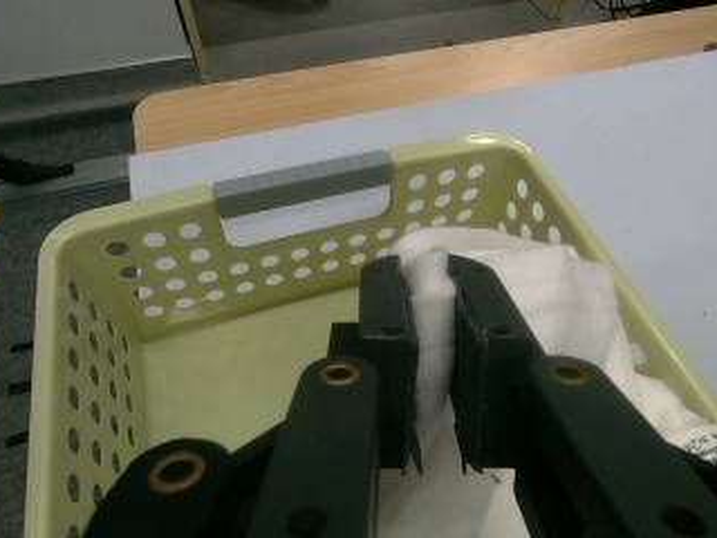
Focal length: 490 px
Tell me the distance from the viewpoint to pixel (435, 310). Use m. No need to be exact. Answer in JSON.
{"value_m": 0.10}
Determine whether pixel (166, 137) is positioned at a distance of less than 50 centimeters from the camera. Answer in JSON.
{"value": true}
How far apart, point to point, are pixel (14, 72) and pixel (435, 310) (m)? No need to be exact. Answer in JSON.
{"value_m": 1.44}
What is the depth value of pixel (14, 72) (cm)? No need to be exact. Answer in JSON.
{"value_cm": 117}
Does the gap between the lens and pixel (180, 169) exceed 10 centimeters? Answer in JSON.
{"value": true}
